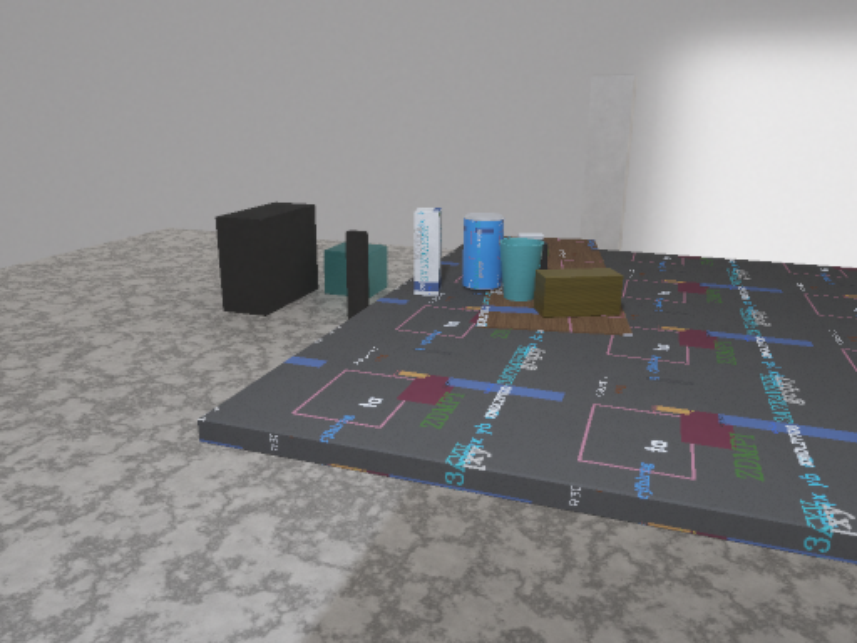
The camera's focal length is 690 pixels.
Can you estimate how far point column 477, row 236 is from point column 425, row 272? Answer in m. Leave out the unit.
0.101
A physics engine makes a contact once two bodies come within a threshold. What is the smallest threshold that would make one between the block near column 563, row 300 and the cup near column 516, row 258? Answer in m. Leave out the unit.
0.034
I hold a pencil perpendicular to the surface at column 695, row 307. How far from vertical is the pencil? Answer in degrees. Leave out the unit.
0
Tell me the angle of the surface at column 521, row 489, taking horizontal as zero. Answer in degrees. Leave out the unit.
90
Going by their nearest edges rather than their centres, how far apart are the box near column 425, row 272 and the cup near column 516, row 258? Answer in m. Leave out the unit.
0.095
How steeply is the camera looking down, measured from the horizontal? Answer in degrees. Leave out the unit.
18
